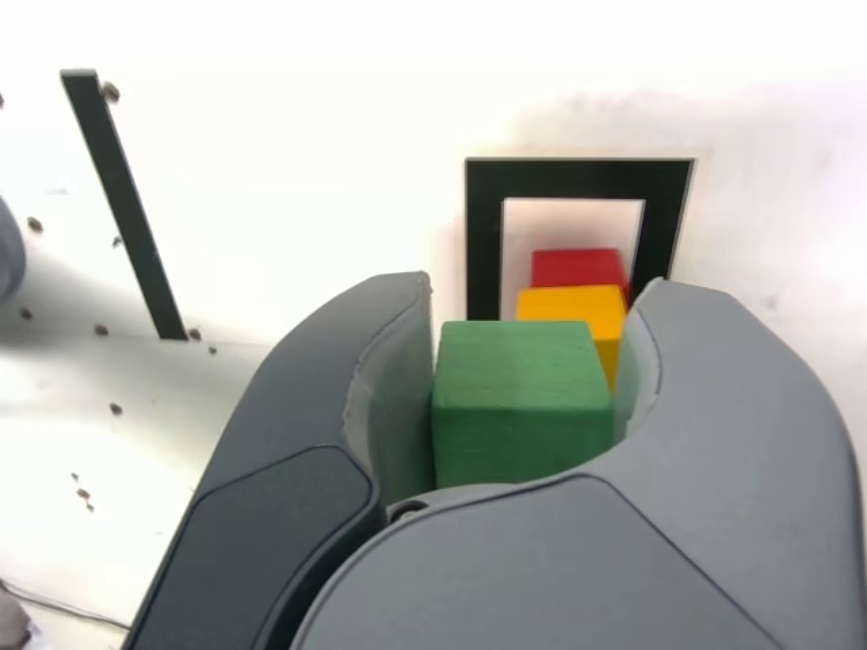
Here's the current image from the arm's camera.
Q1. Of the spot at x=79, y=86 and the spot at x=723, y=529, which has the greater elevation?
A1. spot at x=723, y=529

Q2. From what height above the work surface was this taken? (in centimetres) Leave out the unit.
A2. 24.0

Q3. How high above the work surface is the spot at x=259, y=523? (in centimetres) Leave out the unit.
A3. 20.0

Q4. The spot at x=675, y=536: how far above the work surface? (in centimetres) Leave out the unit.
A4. 20.1

